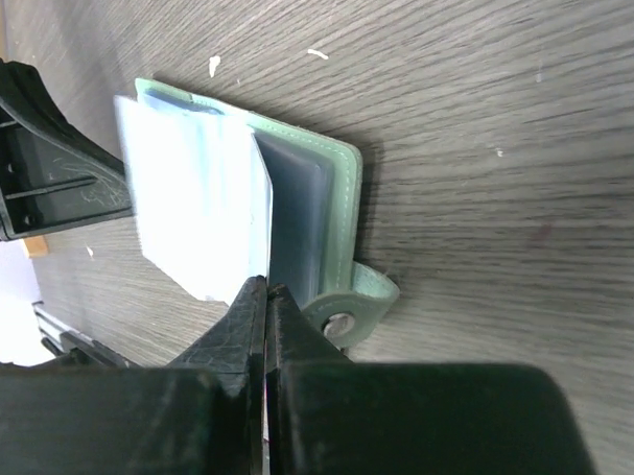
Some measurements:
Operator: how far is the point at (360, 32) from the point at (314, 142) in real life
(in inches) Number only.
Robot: 1.4
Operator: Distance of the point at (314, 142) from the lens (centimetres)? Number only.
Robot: 15.4
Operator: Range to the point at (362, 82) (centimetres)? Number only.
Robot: 14.3
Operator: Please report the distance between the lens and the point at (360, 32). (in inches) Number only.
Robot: 5.5
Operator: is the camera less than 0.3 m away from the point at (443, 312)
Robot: yes
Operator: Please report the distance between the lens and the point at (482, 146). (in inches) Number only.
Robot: 4.8
